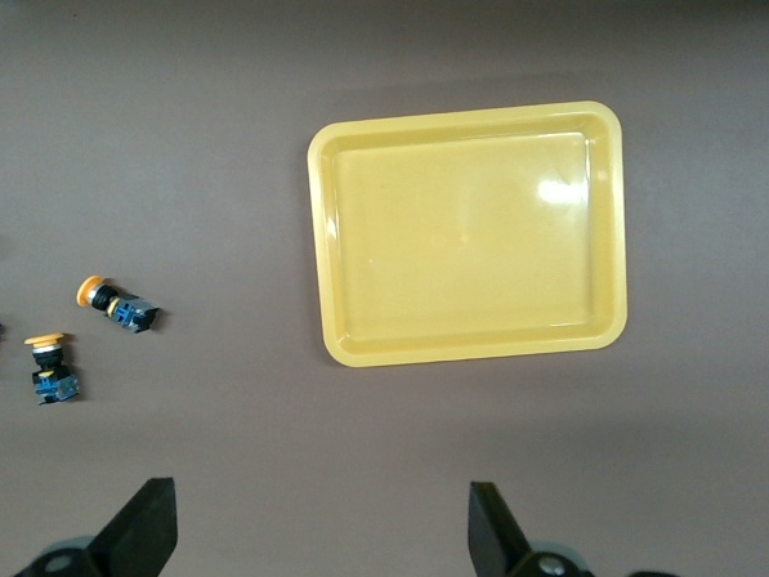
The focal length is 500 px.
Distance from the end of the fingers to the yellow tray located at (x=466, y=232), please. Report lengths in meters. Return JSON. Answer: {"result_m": 0.445}
